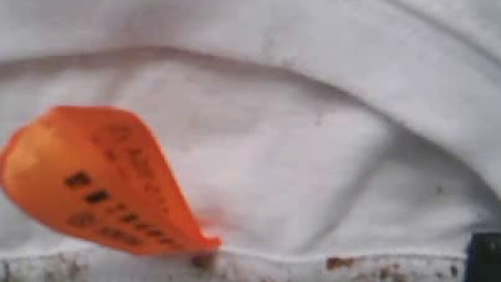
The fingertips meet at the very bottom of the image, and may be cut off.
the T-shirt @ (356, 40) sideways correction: 0.9 in to the right
